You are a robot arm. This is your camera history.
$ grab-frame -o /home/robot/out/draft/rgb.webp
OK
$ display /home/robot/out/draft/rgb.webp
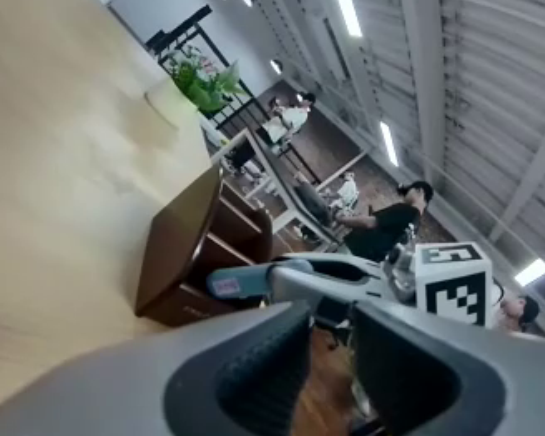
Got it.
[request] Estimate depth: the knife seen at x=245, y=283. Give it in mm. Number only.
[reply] 250
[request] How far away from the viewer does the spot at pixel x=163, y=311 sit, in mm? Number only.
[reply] 236
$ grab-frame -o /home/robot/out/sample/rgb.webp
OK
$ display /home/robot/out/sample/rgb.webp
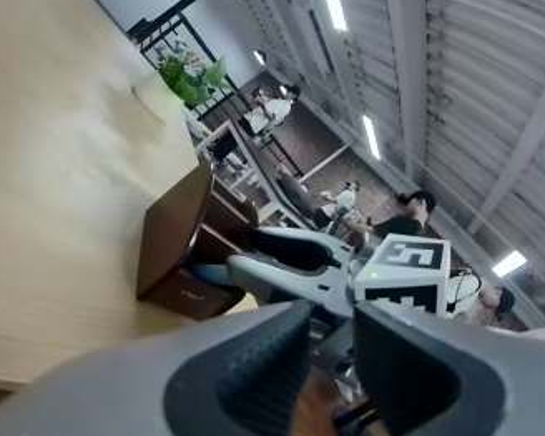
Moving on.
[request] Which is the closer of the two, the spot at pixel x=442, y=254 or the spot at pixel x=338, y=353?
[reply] spot at pixel x=442, y=254
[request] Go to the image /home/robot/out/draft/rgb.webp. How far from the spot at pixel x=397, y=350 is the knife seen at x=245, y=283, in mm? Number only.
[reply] 189
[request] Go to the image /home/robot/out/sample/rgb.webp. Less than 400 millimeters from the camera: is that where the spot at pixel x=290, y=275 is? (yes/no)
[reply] yes
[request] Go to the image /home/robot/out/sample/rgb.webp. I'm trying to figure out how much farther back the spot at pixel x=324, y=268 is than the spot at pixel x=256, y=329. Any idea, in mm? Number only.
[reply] 148
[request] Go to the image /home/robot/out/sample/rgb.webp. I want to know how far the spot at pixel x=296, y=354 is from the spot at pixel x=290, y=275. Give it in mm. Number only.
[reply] 122
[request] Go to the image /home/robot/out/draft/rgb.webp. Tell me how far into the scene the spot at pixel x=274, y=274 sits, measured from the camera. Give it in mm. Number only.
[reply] 228
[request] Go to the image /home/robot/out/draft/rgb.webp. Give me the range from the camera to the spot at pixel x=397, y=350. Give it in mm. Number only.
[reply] 74
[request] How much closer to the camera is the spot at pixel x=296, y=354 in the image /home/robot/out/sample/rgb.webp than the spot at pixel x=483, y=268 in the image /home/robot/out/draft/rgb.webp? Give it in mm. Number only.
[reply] 61
